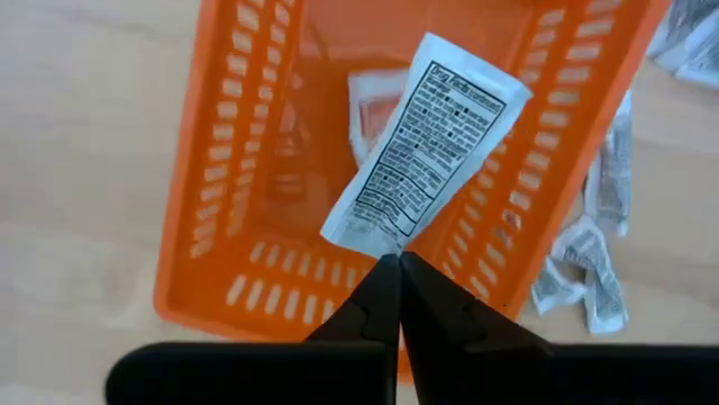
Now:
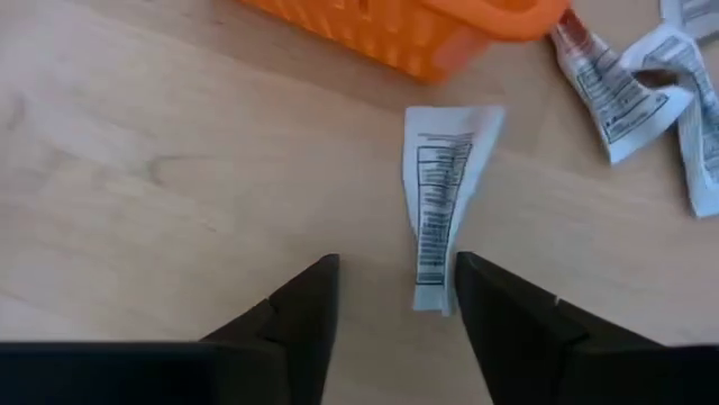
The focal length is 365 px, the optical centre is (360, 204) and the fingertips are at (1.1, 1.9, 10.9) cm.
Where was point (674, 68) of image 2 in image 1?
[584, 262]
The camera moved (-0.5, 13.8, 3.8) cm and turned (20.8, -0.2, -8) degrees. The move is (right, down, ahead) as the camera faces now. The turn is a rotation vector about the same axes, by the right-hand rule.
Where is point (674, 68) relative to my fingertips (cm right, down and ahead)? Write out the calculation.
In image 1: (584, 262)
Lens distortion: small
Corrected for the turn = (584, 262) rotated by (-20.8, 0.2, 8) degrees = (599, 452)
Parallax in y = 452 - 68 = 384 px
Pixels from centre = 452 - 204 = 248 px
Depth = (focal length * move down - pixels from centre * move ahead) / parallax = (365 * 13.8 - 248 * 3.8) / 384 = (5037 - 942.4) / 384 = 4094.6 / 384 = 10.7 cm
Right of the camera = (x - centre x) * depth / focal length = (674 - 360) * 10.7 / 365 = 9.2 cm
Down from the camera = (y - centre y) * depth / focal length = (68 - 204) * 10.7 / 365 = -4.0 cm
From the fingertips = (right, down, depth) - fingertips = (9.2, -4.0, 10.7) - (1.1, 1.9, 10.9) = (8.1, -5.9, -0.2) cm
Between the fingers? no
